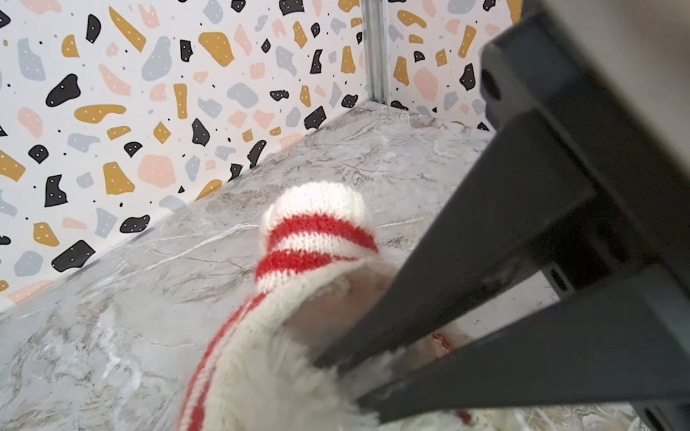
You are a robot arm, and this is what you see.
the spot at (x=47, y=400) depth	386 millimetres
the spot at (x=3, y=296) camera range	521 millimetres
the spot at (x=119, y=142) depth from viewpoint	583 millimetres
